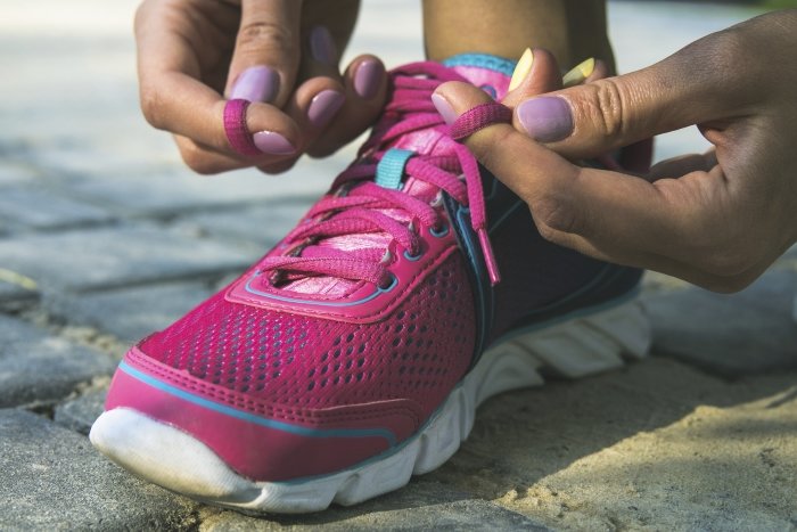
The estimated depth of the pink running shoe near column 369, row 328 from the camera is 55.1 centimeters.
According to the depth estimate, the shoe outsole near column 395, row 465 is 54.9 centimeters from the camera.
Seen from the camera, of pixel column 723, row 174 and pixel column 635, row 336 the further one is pixel column 635, row 336.
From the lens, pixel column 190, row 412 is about 51.9 centimeters away.
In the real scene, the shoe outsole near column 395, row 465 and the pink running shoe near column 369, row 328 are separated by 4.6 centimeters, point to point.
